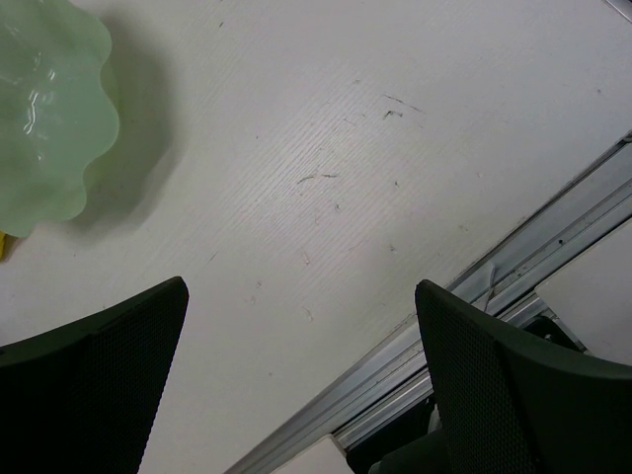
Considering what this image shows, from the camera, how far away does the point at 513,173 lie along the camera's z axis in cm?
27.4

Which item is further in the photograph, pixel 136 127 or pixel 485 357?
pixel 136 127

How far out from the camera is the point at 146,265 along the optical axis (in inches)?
14.91

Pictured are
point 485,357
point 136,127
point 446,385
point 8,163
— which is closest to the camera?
point 485,357

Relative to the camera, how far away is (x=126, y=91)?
0.37 metres

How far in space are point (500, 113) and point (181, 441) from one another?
40.8 centimetres

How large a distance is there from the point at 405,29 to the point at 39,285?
452 millimetres

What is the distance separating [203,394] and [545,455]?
352mm

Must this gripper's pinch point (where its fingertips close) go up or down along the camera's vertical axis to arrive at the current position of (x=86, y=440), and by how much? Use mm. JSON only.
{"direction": "down", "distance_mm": 29}

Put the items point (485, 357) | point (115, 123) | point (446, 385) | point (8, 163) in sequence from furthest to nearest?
point (8, 163), point (115, 123), point (446, 385), point (485, 357)

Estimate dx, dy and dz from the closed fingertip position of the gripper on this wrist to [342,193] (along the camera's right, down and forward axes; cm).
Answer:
(2.7, -5.7, 16.4)

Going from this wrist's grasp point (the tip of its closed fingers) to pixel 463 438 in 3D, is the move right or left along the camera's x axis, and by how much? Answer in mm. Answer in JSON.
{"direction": "right", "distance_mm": 45}

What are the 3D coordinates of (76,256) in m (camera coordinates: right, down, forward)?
(-0.254, 0.014, 0.406)

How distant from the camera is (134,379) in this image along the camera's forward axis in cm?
10.9

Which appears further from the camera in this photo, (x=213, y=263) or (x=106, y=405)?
(x=213, y=263)

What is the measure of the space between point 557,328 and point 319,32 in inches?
11.34

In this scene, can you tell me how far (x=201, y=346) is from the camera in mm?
365

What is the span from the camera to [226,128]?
341mm

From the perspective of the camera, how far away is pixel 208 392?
0.37m

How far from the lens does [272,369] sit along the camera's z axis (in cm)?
34.4

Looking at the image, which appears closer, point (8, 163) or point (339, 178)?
point (339, 178)

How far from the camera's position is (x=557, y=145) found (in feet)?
0.87

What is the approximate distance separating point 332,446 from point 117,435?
0.27m

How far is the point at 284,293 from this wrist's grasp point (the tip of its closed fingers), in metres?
0.19

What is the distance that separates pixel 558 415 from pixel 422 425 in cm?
26.1

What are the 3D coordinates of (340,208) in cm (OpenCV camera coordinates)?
(1.9, -2.8, 31.5)

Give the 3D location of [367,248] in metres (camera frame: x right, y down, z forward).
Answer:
(0.041, 0.004, 0.310)
